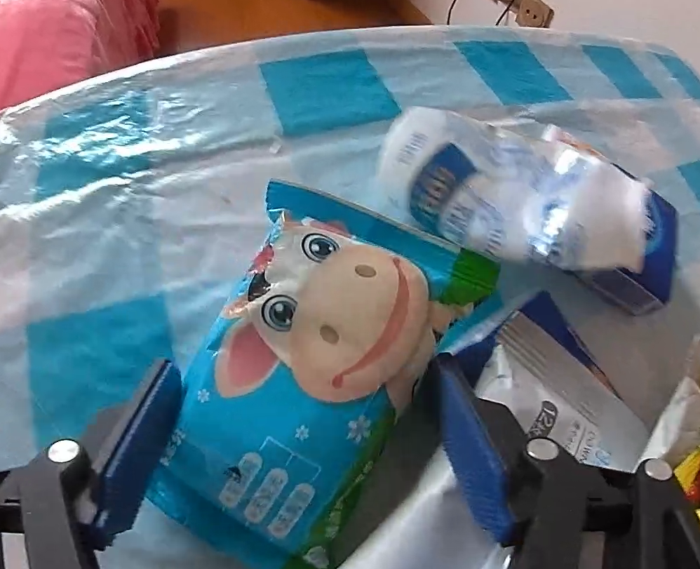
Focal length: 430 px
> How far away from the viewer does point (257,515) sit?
The depth is 3.7 in.
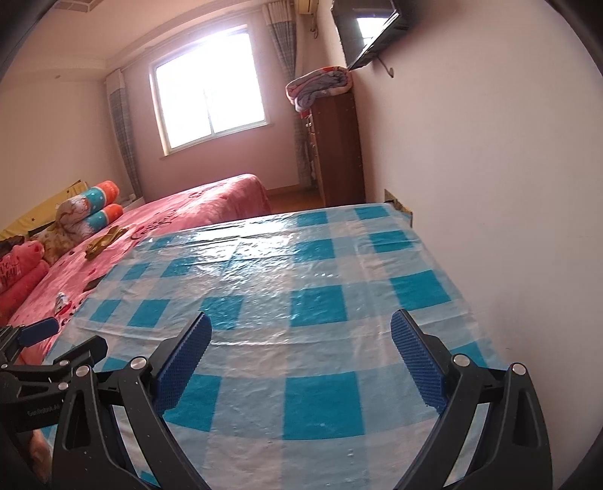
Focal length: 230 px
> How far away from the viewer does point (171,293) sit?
The depth is 11.4 in.
